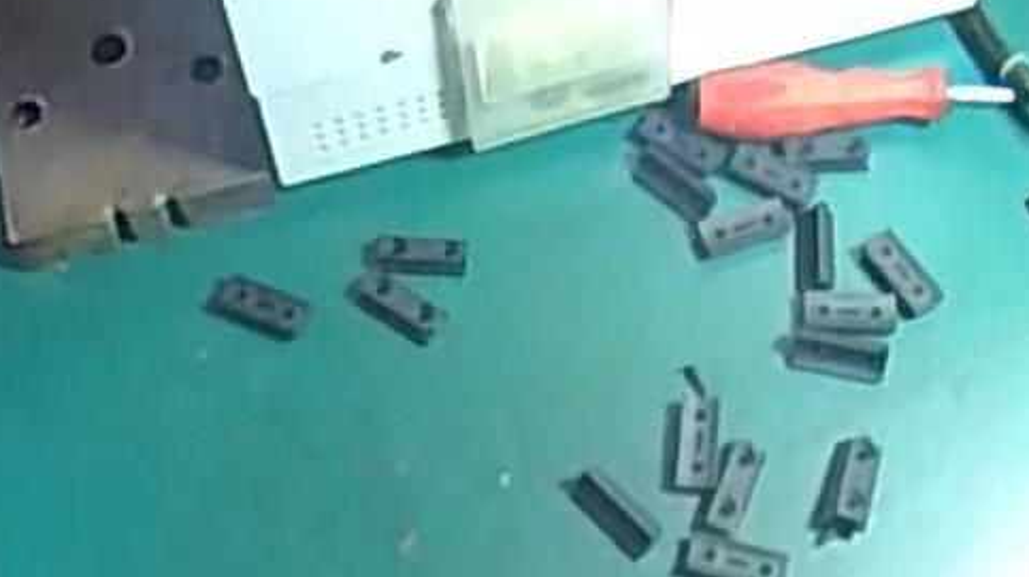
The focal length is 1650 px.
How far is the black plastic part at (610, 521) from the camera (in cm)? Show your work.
Opposite edges: (575, 473), (652, 550)
Actual size ≈ 3.9 cm
Size in pixels = √((652 − 575)² + (550 − 473)²) = 109 px
Distance from the camera = focal length × actual size ÷ size in pixels = 1650 × 3.9 ÷ 109 = 59.0 cm
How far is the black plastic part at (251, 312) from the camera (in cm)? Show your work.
Opposite edges: (211, 289), (305, 325)
Actual size ≈ 4.0 cm
Size in pixels = √((305 − 211)² + (325 − 289)²) = 101 px
Distance from the camera = focal length × actual size ÷ size in pixels = 1650 × 4.0 ÷ 101 = 65.3 cm
